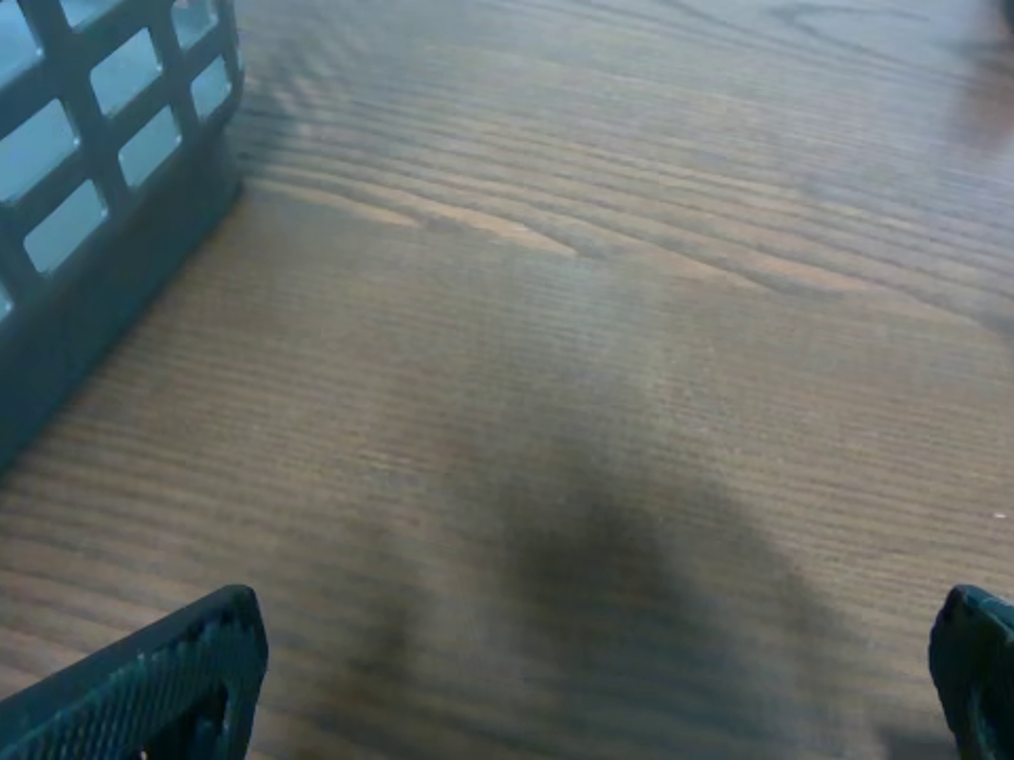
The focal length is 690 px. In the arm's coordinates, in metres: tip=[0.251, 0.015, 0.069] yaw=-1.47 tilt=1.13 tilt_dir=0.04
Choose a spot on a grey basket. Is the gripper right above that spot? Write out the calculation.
Grey basket: at (77, 91)
Going straight down, the gripper lands at: (547, 740)
Gap right in the picture ~ -0.121 m
Gap up in the picture ~ 0.117 m
Picture right, in the arm's axes = (cos(yaw), sin(yaw)) = (cos(-1.47), sin(-1.47)) = (0.101, -0.995)
Picture up, in the arm's axes = (-sin(yaw), cos(yaw)) = (0.995, 0.101)
Move = gap right * picture right + gap up * picture up = -0.121 * (0.101, -0.995) + 0.117 * (0.995, 0.101) = (0.104, 0.132) m
Goal = tip + move = (0.251, 0.015) + (0.104, 0.132) = (0.355, 0.147) m
Distance to move = sqrt(0.104**2 + 0.132**2) = 0.168 m
Lined up (within 0.02 m)? 0.168 >= 0.02, so no
